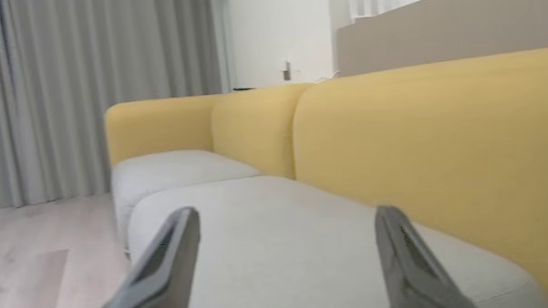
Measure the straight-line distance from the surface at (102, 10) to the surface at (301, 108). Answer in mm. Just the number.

2353

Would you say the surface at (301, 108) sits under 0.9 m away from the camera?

No

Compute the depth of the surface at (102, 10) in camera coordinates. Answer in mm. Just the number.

3314

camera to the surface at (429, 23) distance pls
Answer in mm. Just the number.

1371

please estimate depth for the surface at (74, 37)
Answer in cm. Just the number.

325.9

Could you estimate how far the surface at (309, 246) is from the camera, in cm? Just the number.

76.8

